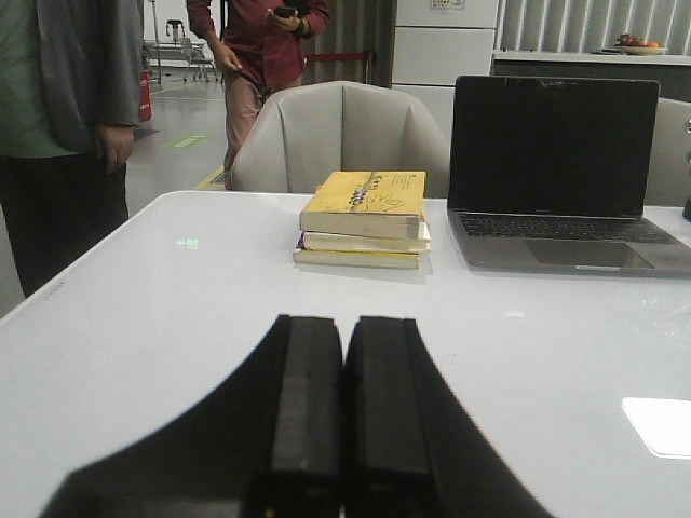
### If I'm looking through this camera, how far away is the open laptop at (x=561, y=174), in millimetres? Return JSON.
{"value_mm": 814}

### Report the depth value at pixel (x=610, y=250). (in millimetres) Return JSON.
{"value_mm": 690}

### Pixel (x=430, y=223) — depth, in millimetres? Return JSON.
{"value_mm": 802}

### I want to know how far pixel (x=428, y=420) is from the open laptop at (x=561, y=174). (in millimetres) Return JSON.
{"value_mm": 807}

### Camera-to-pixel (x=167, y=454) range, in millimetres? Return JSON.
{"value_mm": 66}

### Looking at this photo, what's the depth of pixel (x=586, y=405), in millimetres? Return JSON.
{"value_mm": 414}

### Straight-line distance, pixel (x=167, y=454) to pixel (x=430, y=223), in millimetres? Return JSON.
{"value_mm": 752}

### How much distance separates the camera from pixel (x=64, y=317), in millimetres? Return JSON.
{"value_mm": 523}

